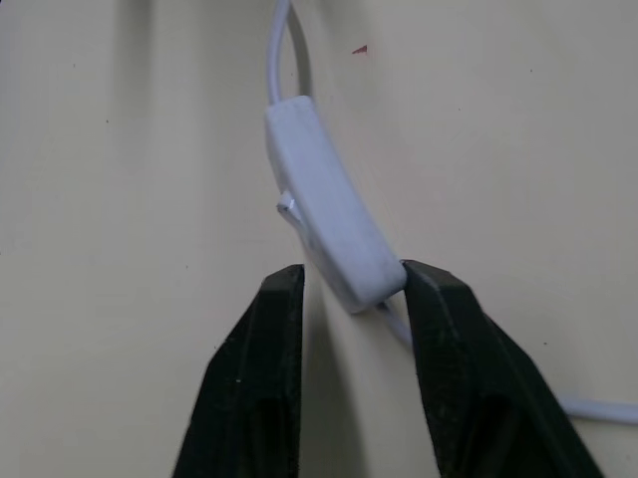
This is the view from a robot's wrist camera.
the small white oblong inline switch located at (325,226) z-depth	9.3 cm
point (455,320)-to-point (113,64) depth gap	8.6 cm
far object point (186,228) vs point (345,436)	Point (186,228)
depth offset point (199,143) relative to point (265,295)	6.1 cm
estimated depth of point (303,230)	9.8 cm
